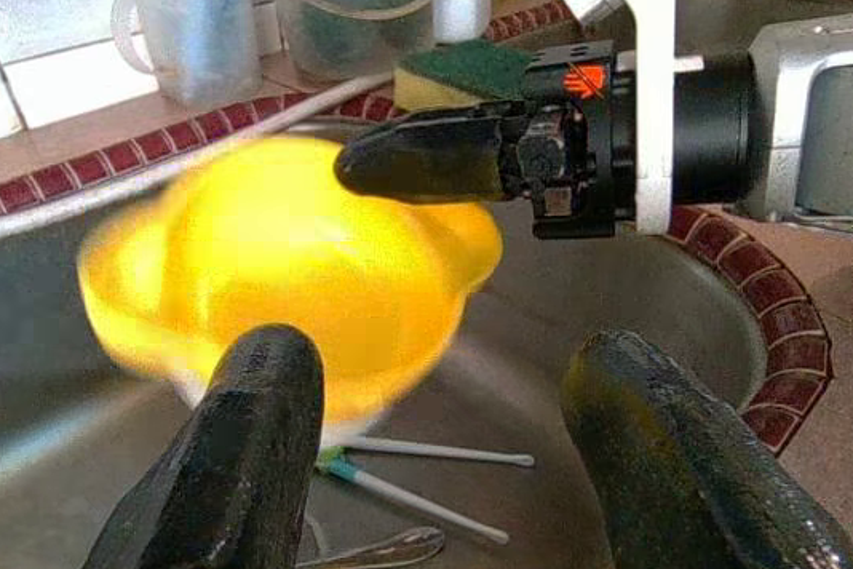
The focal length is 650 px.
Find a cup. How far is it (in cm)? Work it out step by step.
Location: (194, 10)
Opposite edges: (114, 35), (252, 21)
Size in pixels = √((252 - 114)² + (35 - 21)²) = 139 px
Real size ≈ 8.4 cm
Depth = focal length · real size / size in pixels = 650 · 8.4 / 139 = 39.3 cm
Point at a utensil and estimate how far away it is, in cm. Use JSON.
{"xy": [420, 542], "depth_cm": 33.7}
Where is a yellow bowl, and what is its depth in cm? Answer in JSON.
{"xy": [257, 238], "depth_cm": 25.8}
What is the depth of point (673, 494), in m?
0.072
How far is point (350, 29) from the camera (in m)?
0.381
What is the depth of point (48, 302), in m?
0.347
